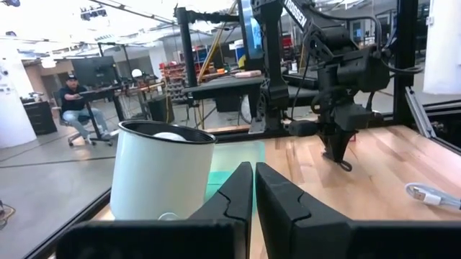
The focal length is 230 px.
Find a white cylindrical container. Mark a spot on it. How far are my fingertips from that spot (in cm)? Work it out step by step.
Where the fingertips would meet: at (254, 172), depth ≈ 11.0 cm
White cylindrical container: at (162, 165), depth ≈ 22.8 cm
Forward = object depth − fingertip depth = 22.8 − 11.0 = 11.8 cm
Right of the fingertips ≈ -7.9 cm
Down from the fingertips ≈ 1.4 cm
Distance = √(forward² + right² + down²) = √(11.8² + (-7.9)² + 1.4²) = 14.3 cm
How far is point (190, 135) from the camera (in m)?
0.315
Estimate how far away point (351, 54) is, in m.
0.424
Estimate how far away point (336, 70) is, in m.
0.452
